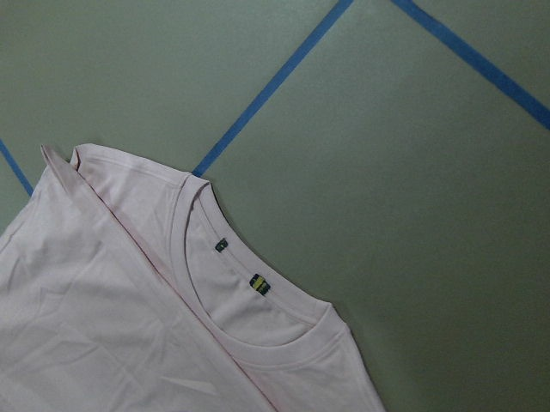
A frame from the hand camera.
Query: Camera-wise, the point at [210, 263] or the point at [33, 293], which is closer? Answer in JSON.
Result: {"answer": "point at [210, 263]"}
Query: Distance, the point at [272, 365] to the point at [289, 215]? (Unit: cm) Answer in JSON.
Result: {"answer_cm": 12.7}
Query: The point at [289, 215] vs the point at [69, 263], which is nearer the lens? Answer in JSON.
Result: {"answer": "point at [289, 215]"}
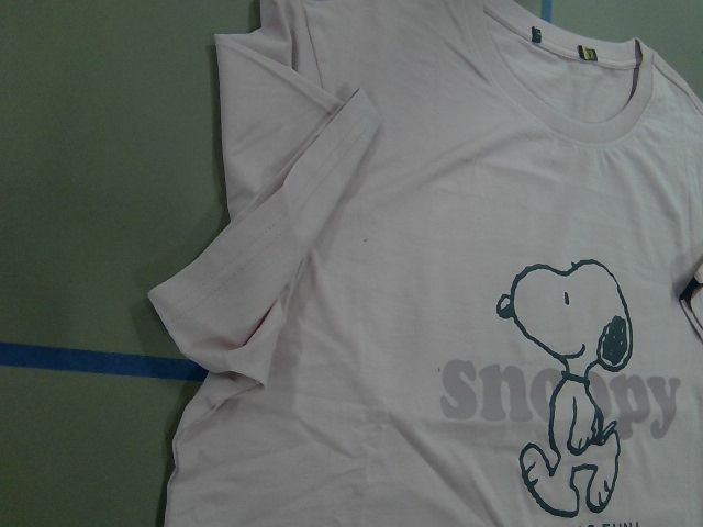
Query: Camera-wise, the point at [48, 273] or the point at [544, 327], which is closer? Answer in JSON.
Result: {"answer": "point at [48, 273]"}
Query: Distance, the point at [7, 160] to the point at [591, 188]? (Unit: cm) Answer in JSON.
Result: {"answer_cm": 37.1}
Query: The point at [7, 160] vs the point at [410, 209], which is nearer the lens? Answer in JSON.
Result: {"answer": "point at [7, 160]"}
